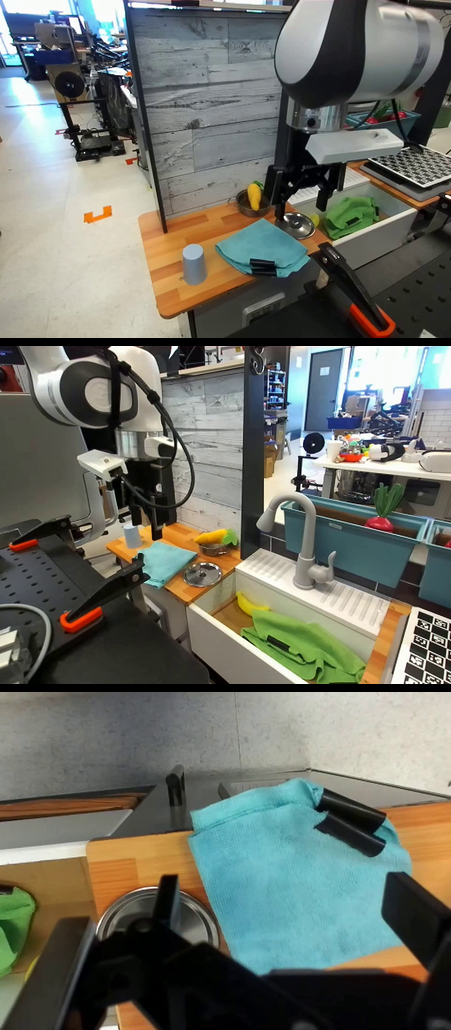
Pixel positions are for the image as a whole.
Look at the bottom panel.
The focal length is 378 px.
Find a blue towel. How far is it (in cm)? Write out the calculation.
Position in the image: (297, 886)
Edges: (210, 903), (401, 844)
Span in pixels = sqrt((401 - 210)^2 + (903 - 844)^2) = 200 px
Real span: about 16.0 cm
Distance from the camera = focal length * real span / span in pixels = 378 * 16.0 / 200 = 30.2 cm
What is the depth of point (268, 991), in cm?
7.8
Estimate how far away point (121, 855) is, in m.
0.303
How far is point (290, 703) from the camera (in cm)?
83.2
